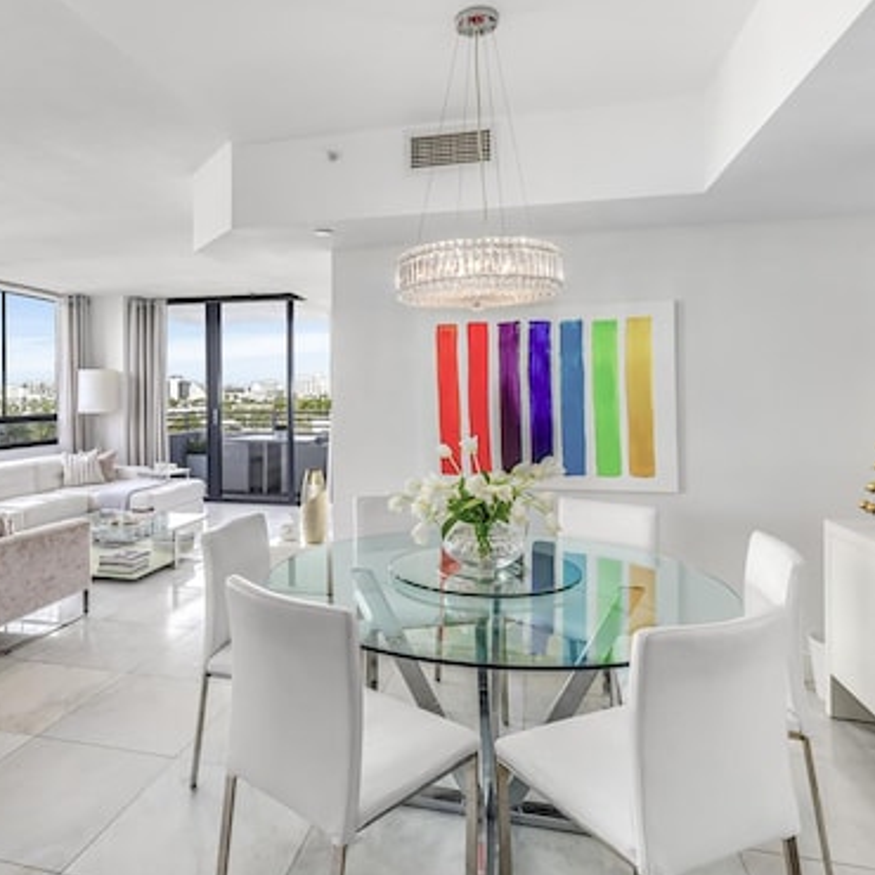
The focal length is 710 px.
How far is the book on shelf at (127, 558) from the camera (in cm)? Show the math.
Edge pixels: (93, 560), (154, 556)
Real size ≈ 44.9 cm
Size in pixels = sqrt((154 - 93)^2 + (560 - 556)^2) = 61 px
Distance = focal length * real size / size in pixels = 710 * 44.9 / 61 = 522.6 cm
